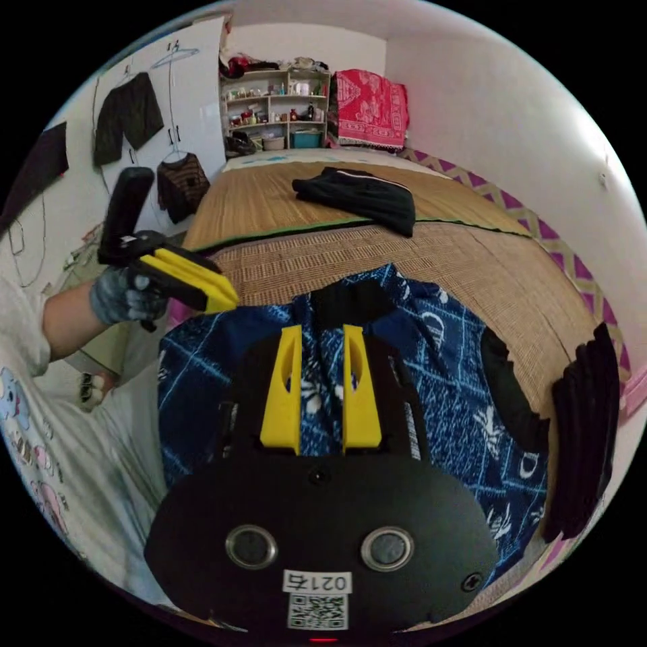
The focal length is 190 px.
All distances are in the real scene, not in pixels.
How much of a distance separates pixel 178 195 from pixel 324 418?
7.658 feet

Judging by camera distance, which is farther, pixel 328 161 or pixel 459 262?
pixel 328 161

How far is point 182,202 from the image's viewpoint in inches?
54.02

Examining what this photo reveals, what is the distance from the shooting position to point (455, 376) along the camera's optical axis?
19.2cm

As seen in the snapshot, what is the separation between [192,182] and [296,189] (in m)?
1.802

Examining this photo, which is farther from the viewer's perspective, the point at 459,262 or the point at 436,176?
the point at 436,176

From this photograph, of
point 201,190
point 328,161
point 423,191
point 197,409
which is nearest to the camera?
point 197,409

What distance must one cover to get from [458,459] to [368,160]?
1749mm

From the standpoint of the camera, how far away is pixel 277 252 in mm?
317

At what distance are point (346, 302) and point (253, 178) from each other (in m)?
0.793

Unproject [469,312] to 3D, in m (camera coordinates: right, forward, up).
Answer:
(0.235, 0.260, 0.028)

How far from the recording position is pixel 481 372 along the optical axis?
20.2cm

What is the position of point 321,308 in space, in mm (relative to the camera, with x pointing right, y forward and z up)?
(-6, 231, 26)

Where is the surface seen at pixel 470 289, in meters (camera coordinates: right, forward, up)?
(0.282, 0.306, 0.078)

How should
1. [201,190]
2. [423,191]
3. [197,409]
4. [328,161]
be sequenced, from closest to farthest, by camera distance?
[197,409] → [423,191] → [328,161] → [201,190]

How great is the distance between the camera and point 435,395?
17.6 centimetres

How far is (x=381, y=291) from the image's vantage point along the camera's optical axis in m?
0.248

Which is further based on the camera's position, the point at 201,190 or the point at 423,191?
the point at 201,190

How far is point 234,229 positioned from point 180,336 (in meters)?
0.268

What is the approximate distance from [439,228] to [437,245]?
0.119m

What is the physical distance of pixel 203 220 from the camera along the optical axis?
39.0 centimetres

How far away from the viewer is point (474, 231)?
0.488m

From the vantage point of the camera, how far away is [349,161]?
1.003 m
